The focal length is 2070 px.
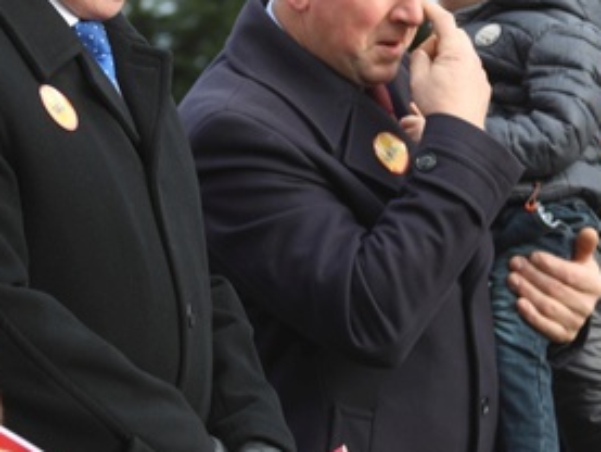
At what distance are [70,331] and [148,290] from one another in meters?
0.21

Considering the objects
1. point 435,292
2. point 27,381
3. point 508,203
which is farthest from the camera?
point 508,203

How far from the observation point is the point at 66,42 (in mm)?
3035

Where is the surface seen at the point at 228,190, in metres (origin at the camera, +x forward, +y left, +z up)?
(3.51, 0.12, 0.06)

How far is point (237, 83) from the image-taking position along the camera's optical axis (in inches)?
143

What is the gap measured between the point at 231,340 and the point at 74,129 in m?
0.50

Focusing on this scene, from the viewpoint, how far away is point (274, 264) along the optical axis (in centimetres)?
343

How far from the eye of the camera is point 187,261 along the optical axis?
3.11 meters

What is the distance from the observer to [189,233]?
315 cm

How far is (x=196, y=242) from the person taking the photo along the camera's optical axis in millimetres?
3170

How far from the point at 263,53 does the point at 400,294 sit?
0.60m

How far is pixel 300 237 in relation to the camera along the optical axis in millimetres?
3420

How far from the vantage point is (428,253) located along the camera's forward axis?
3359 mm

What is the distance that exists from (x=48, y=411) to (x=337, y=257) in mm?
738

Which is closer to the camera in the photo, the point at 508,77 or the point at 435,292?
the point at 435,292

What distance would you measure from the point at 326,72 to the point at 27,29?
0.79 m

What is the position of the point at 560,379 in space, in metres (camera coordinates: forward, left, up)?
(4.05, -0.51, -0.30)

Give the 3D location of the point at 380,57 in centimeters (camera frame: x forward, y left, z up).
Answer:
(367, -14, 30)

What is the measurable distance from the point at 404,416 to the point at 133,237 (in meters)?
0.76

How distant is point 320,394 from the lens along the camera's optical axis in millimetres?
3513

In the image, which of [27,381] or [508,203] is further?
[508,203]

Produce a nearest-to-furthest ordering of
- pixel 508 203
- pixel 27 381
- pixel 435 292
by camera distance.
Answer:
1. pixel 27 381
2. pixel 435 292
3. pixel 508 203
